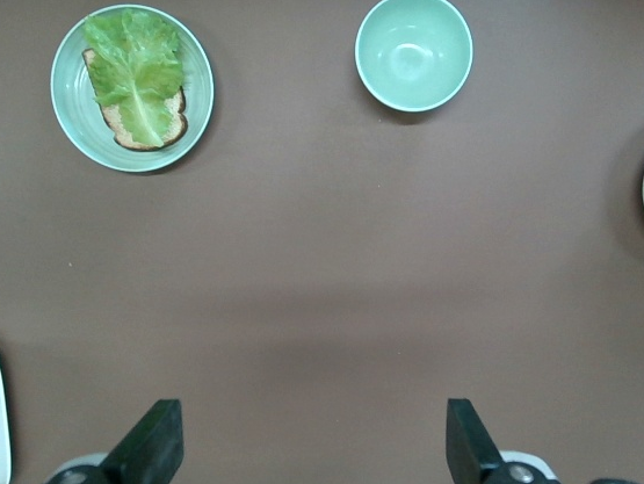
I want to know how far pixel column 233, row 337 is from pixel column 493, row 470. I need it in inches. 20.6in
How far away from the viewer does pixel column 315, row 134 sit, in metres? 0.572m
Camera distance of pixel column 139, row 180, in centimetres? 59.0cm
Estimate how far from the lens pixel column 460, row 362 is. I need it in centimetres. 59.1cm
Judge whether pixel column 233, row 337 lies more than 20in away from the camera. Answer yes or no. yes
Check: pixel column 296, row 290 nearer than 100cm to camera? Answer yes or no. yes
